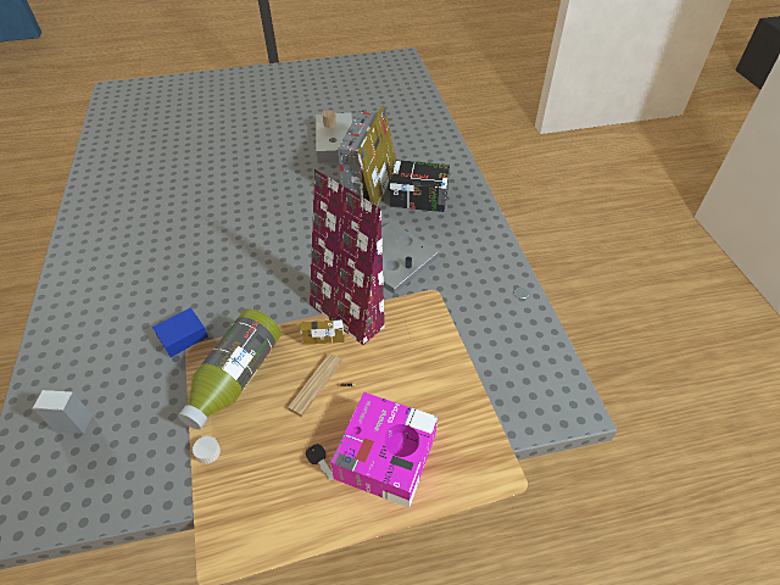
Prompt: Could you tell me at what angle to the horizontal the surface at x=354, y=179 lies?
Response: 90 degrees.

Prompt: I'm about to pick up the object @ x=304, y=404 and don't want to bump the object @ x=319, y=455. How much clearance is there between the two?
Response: 1.7 inches.

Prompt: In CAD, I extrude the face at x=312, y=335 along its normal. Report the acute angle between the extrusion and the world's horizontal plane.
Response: 1 degree.

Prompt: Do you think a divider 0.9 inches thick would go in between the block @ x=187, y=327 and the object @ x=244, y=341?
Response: Yes.

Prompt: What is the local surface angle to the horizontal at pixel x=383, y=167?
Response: 79 degrees.

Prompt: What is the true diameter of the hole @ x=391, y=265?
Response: 0.9 inches.

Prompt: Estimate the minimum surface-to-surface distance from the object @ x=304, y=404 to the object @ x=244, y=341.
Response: 2.3 inches.

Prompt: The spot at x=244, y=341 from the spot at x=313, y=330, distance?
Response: 3.6 inches.

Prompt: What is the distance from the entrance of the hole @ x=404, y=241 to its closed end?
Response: 0.2 inches.

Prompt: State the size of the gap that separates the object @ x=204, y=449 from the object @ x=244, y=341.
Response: 0.4 inches.

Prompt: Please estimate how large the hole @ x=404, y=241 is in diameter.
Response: 1.0 inches.

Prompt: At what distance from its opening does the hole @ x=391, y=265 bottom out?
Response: 0.3 inches.

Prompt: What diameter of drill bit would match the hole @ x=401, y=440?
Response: 1.5 inches.

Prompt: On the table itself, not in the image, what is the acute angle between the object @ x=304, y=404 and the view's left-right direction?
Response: 61 degrees.

